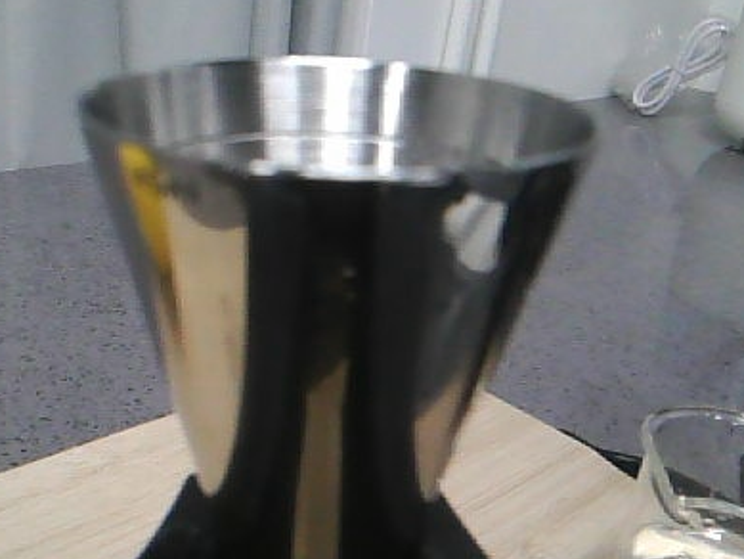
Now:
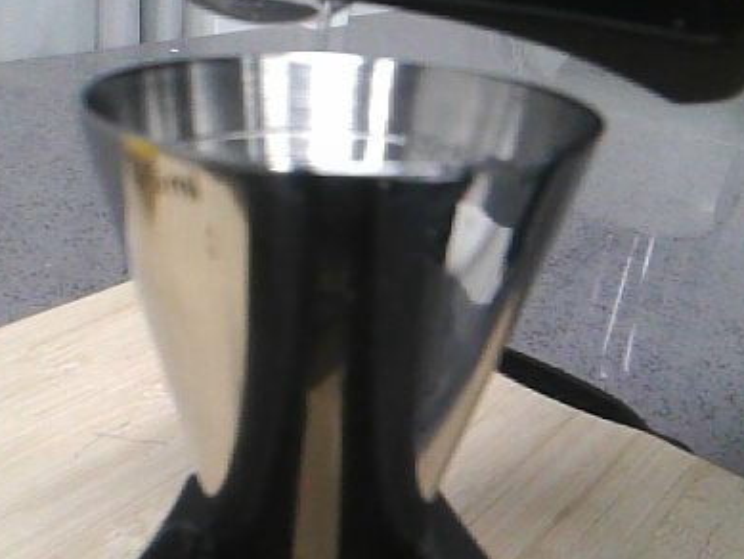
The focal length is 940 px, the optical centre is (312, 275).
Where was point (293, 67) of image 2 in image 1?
moved
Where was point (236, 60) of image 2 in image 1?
moved
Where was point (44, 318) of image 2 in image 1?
hidden
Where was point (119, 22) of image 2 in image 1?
hidden
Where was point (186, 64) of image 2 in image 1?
moved
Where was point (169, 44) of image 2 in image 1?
hidden
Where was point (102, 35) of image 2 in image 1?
hidden
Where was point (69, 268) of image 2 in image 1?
hidden
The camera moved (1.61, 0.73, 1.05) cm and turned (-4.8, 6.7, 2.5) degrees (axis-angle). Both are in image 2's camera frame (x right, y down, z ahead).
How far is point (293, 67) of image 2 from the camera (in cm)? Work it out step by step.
In image 1: it moved, so can't triangulate
Depth by eye ≈ 10.7 cm
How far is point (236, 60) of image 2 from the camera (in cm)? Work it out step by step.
In image 1: it moved, so can't triangulate
Depth by eye ≈ 10.6 cm
